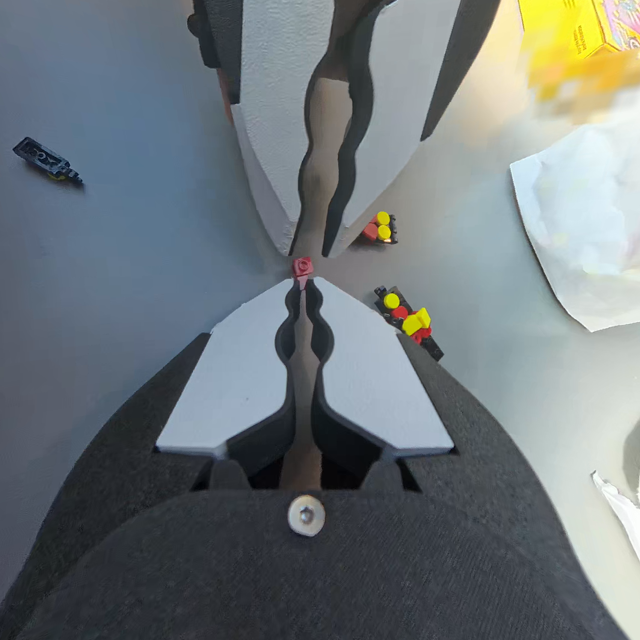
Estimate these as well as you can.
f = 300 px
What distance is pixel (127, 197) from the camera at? 126 mm
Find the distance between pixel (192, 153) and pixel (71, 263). 74 mm
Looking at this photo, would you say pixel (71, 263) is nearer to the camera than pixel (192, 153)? yes
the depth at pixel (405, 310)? 162 mm
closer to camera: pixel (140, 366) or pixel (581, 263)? pixel (140, 366)
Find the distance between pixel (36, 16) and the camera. 121 mm
